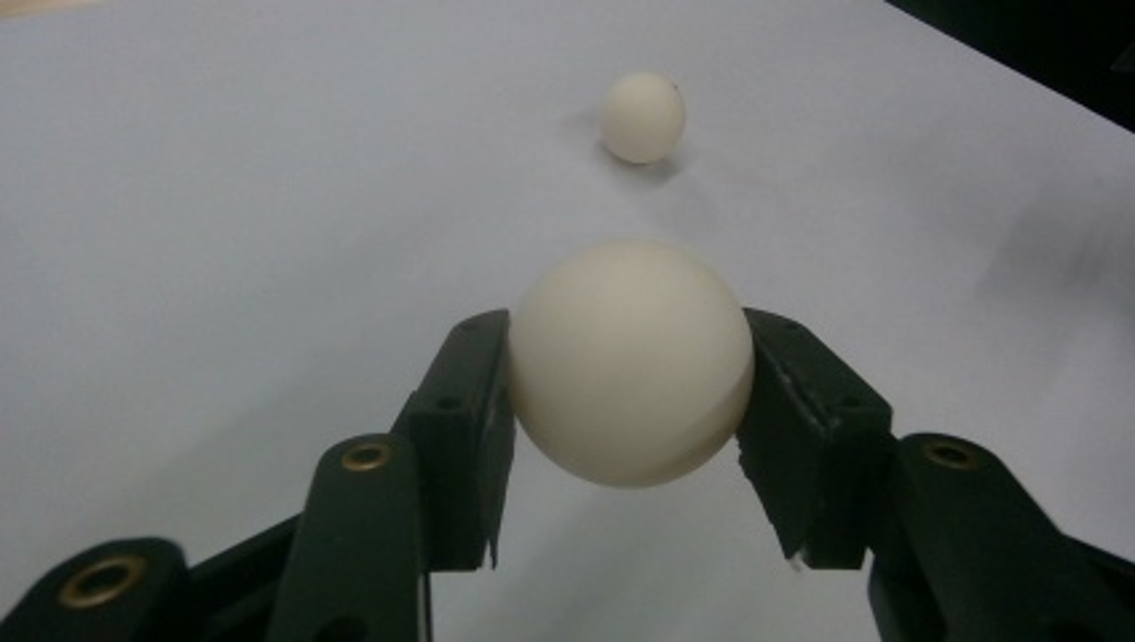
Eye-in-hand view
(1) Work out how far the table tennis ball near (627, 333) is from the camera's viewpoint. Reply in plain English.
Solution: Depth: 0.069 m.
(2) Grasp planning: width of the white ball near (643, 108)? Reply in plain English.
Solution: roughly 0.036 m
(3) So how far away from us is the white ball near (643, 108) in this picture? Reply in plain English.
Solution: 0.247 m.
